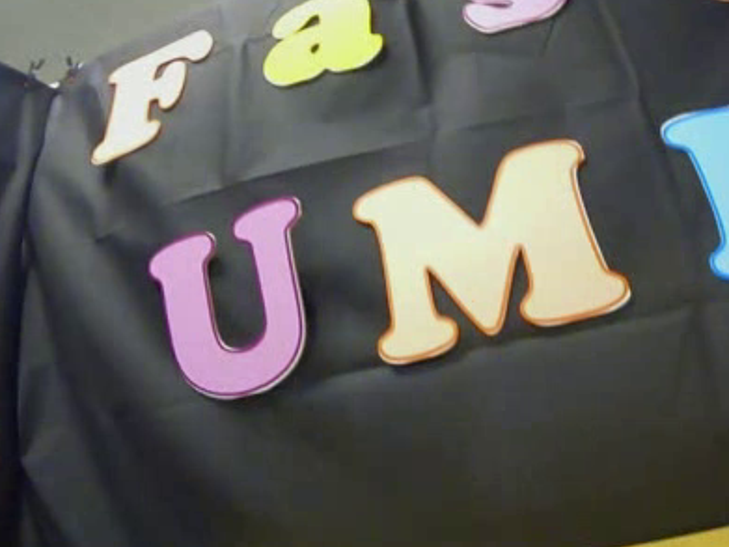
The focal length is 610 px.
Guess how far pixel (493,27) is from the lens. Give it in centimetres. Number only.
103.9

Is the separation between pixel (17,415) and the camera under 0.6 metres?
No.

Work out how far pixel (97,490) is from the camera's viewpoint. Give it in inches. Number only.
38.4

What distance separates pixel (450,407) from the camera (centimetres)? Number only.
83.3

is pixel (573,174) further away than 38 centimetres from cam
Yes.

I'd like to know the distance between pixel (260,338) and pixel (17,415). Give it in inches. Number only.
23.0

